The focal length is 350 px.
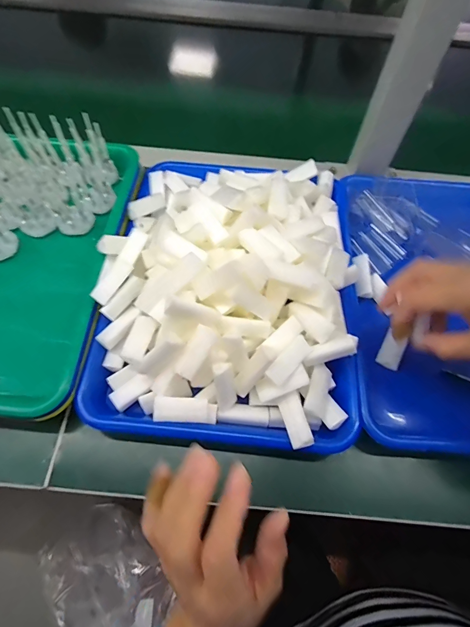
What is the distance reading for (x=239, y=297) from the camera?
0.966 feet

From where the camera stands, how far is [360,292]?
373mm

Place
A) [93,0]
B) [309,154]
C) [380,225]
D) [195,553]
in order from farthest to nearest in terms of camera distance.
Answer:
[309,154] > [93,0] > [380,225] > [195,553]

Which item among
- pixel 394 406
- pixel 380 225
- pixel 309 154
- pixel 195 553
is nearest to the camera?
pixel 195 553

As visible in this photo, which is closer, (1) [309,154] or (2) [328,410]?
(2) [328,410]

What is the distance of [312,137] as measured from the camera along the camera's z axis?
1337 mm

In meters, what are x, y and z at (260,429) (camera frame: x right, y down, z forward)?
(0.023, 0.102, 0.307)

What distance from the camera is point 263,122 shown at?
133.5 centimetres

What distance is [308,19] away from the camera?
69.3cm

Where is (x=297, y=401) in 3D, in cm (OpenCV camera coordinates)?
(5.3, 7.5, 29.5)

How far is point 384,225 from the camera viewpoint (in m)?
0.41

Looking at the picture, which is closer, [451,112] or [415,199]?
[415,199]

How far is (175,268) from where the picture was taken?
1.075 feet

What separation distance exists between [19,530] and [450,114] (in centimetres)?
165.1

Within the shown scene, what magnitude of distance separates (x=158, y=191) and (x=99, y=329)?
0.605 ft

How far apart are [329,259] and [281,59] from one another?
1138mm

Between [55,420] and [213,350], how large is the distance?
16.0 centimetres

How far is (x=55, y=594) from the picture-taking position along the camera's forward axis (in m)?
0.74

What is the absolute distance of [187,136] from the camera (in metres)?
1.27

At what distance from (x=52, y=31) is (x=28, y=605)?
2.06 metres

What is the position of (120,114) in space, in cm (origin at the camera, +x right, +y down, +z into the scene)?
(-34.8, -60.4, 105.7)

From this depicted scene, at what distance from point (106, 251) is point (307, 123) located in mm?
1228

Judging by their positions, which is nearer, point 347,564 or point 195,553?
point 195,553
